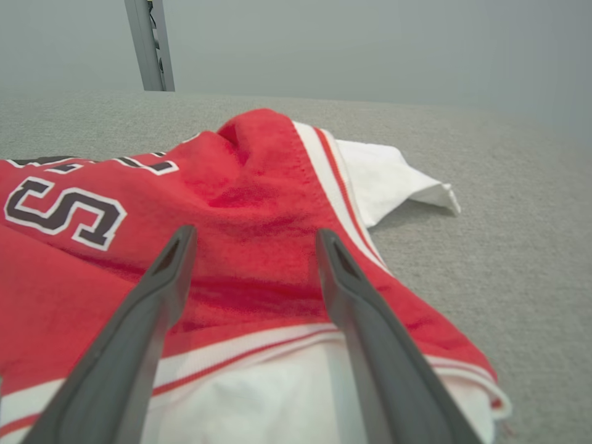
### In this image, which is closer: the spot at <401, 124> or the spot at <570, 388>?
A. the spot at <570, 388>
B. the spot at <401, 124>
A

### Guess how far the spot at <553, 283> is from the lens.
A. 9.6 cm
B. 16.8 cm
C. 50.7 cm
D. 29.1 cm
B

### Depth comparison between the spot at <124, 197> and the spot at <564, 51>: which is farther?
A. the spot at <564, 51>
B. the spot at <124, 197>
A

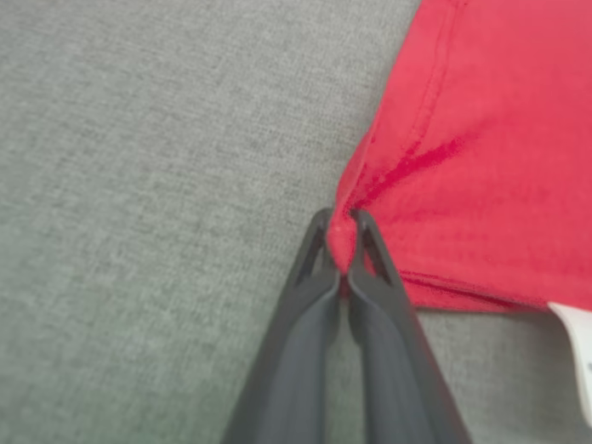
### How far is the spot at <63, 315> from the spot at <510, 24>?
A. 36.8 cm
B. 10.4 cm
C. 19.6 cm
C

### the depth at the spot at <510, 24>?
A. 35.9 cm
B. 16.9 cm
B

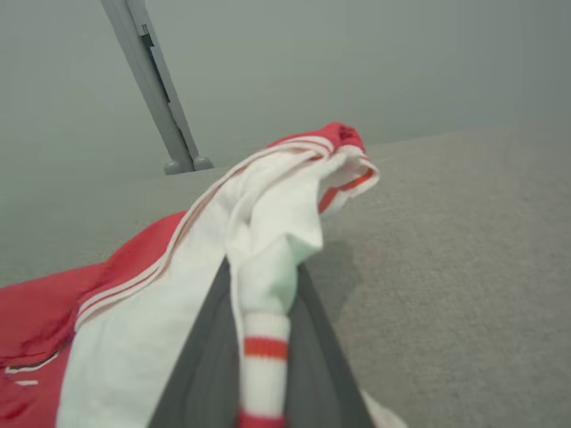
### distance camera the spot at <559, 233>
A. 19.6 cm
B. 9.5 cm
A

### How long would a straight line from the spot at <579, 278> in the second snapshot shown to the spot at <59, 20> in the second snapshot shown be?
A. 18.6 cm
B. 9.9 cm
A

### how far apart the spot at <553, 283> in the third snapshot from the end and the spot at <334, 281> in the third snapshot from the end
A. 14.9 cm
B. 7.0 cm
A

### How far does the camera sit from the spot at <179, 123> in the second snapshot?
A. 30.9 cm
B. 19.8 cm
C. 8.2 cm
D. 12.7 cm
D

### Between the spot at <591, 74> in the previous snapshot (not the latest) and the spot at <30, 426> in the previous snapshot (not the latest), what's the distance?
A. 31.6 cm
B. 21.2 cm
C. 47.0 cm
B

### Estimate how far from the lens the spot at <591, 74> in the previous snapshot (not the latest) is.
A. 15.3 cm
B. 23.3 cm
A

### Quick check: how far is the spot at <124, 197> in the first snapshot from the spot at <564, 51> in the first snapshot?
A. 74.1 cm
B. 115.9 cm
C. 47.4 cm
A

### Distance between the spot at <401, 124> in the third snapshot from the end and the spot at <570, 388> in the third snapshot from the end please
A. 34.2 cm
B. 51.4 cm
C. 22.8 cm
C

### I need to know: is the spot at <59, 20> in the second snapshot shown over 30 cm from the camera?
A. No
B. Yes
A

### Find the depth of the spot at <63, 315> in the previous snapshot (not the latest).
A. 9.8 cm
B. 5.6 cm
A

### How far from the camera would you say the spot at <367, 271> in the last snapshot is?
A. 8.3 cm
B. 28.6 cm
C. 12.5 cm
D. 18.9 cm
D

